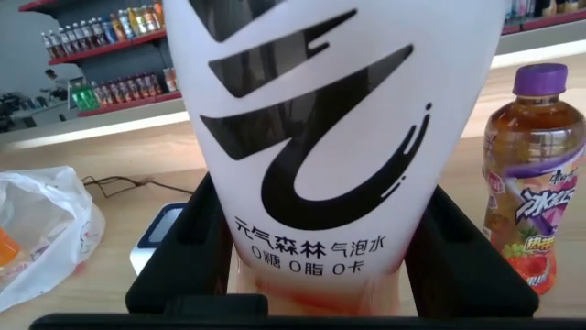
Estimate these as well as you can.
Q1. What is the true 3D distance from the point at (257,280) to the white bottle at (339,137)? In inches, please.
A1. Around 2.2 in

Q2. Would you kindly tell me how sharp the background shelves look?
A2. Somewhat soft and lacking detail

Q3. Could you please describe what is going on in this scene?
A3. A black gripper is around a white bottle with bold black markings and Chinese text, above a light wood-toned surface. A bottle of brown drink stands to the right, and a white plastic bag lies to the left. Shelves lined with drinks can be seen in the background.

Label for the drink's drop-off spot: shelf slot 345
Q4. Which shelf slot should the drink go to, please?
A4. Slot 345

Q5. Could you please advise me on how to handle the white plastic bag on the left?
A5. Pinch a gathered part of it gently and lift slowly so nothing falls out.

